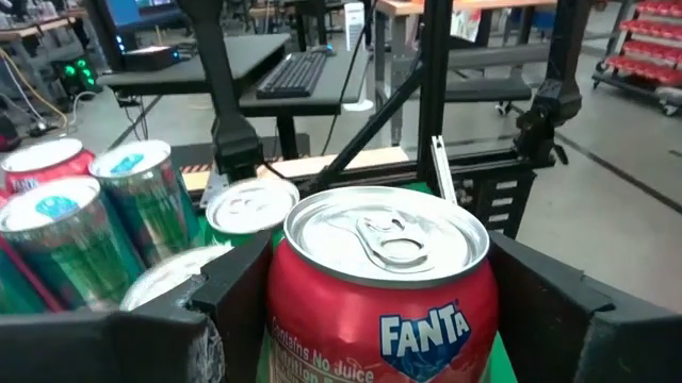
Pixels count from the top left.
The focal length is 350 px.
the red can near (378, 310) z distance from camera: 7.1 centimetres.
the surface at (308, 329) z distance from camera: 7.5 centimetres.
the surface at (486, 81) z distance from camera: 243.2 centimetres.
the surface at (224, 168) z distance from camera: 63.5 centimetres.
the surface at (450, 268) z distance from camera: 7.7 centimetres.
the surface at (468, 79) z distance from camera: 249.7 centimetres.
